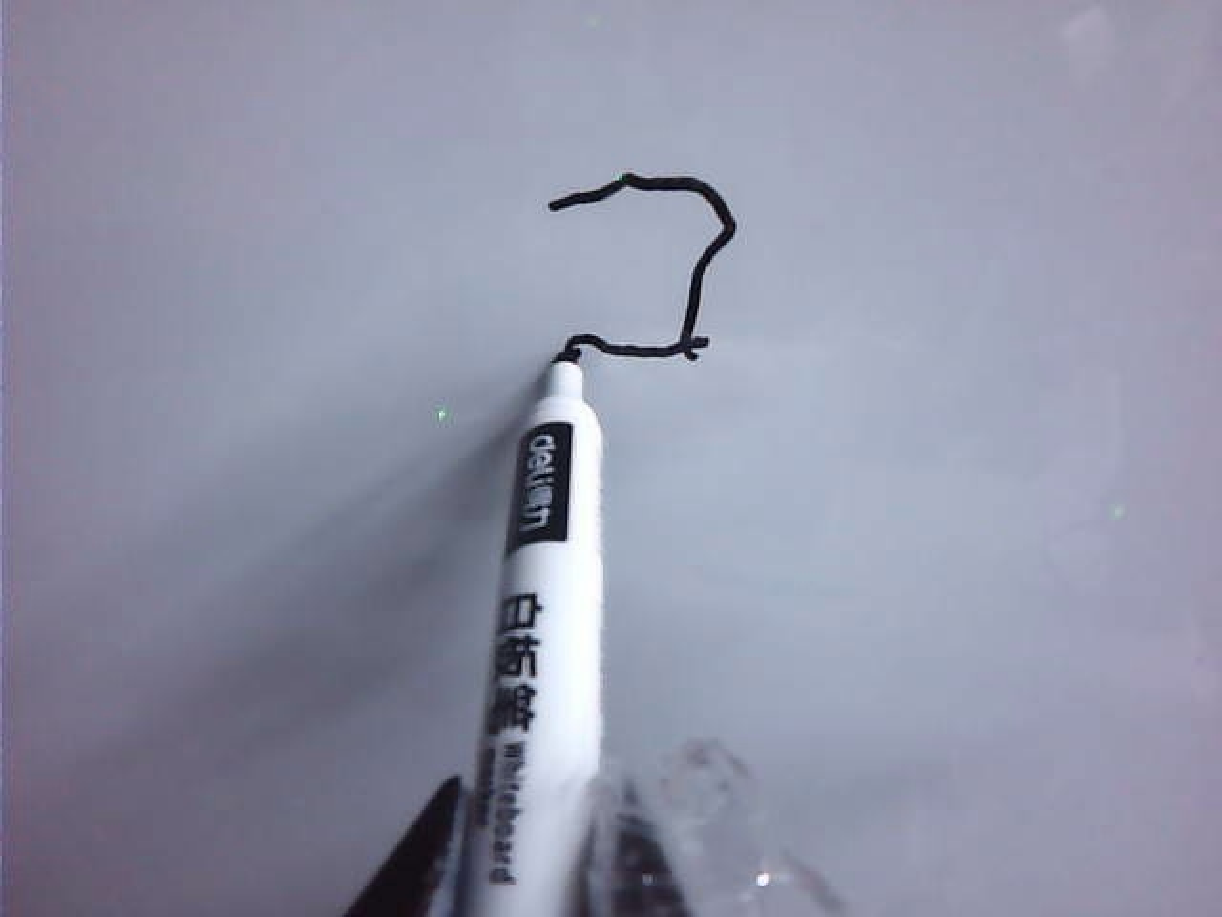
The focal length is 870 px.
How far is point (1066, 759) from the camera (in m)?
0.17
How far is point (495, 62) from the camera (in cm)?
14.5
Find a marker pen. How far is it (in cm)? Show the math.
Position in the image: (535, 631)
Opposite edges: (495, 636), (601, 651)
Apparent span = sqrt((601 - 495)^2 + (651 - 636)^2) = 107 px
True span: about 1.3 cm
Distance from the camera = focal length * true span / apparent span = 870 * 1.3 / 107 = 10.6 cm
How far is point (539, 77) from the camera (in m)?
0.14
